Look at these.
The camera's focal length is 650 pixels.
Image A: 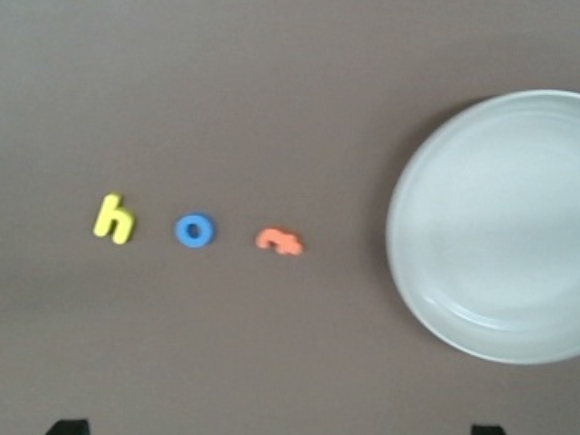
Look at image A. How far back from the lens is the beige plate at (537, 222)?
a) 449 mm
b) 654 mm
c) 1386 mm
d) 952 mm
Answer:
a) 449 mm
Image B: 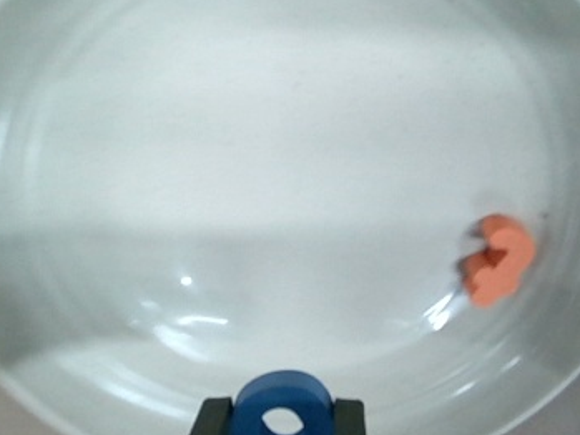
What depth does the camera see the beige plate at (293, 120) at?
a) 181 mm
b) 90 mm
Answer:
a) 181 mm
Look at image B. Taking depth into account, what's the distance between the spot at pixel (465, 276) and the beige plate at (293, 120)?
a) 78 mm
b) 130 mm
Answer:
a) 78 mm
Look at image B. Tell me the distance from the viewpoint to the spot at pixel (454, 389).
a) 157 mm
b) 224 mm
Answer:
b) 224 mm
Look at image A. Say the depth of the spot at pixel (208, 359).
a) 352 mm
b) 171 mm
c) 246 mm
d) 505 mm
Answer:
d) 505 mm
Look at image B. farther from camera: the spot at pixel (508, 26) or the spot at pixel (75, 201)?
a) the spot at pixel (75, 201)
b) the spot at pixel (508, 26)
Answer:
a) the spot at pixel (75, 201)
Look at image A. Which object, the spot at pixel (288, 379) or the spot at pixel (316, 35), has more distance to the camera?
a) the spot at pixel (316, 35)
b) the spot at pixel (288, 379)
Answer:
b) the spot at pixel (288, 379)
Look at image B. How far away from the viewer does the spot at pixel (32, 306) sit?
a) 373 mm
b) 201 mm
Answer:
b) 201 mm
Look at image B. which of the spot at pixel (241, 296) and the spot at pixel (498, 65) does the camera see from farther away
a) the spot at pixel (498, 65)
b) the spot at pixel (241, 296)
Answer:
b) the spot at pixel (241, 296)
